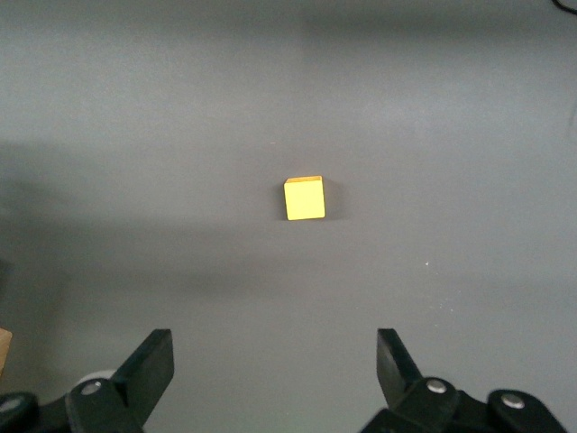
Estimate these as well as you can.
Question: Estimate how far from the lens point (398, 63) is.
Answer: 46.3 cm or so.

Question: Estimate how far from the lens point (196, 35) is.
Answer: 46.9 cm or so.

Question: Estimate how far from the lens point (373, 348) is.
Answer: 55.9 cm or so.

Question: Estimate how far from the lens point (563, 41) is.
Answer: 44.5 cm or so.

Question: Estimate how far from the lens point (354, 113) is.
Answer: 48.0 cm or so.

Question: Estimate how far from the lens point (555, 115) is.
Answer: 46.5 cm or so.

